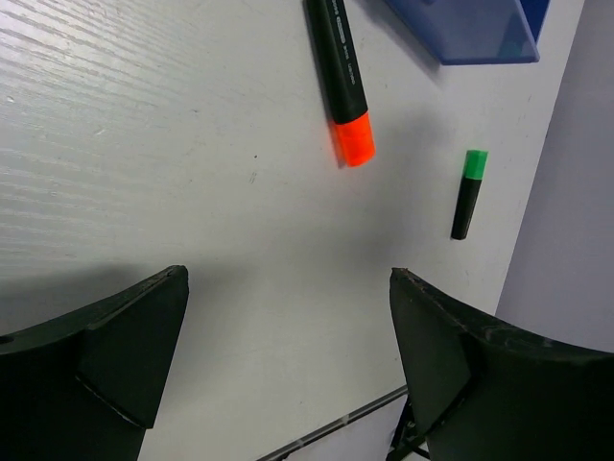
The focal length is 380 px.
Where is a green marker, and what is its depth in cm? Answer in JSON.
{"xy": [476, 157], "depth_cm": 41.8}
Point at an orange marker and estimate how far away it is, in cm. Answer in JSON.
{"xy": [336, 50], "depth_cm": 21.6}
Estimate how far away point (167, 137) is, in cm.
16.9
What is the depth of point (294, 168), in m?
0.232
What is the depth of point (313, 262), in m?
0.268
